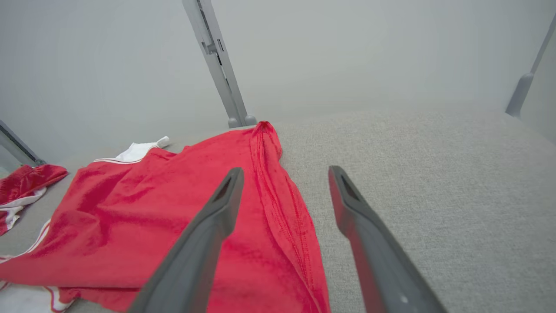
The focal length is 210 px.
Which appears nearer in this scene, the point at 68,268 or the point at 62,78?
the point at 68,268

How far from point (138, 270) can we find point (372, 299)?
252mm

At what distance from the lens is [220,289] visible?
7.73 inches

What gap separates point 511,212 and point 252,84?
2.232 ft

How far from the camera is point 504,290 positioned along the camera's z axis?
16.0cm

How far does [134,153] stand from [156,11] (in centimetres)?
44.4

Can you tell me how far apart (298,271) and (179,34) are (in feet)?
2.371

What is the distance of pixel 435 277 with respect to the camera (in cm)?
17.8

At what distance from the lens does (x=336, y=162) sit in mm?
305

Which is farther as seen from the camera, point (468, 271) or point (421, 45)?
point (421, 45)

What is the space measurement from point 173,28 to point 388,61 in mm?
662

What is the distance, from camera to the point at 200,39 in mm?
646

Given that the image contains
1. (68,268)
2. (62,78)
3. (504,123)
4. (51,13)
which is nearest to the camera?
(68,268)

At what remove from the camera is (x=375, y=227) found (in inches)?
2.83

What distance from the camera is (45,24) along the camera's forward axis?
2.035 ft

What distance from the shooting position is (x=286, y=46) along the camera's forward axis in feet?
2.105

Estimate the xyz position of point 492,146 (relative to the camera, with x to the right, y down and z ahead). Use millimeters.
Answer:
(294, -12, 280)

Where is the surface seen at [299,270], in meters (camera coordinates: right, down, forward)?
(0.020, 0.104, 0.193)

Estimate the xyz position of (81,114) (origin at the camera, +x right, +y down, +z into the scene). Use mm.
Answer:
(-784, -162, 822)

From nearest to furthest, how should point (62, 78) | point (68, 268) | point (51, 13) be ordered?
point (68, 268) → point (51, 13) → point (62, 78)

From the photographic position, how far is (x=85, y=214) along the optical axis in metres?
0.290

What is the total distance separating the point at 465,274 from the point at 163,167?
40.1cm
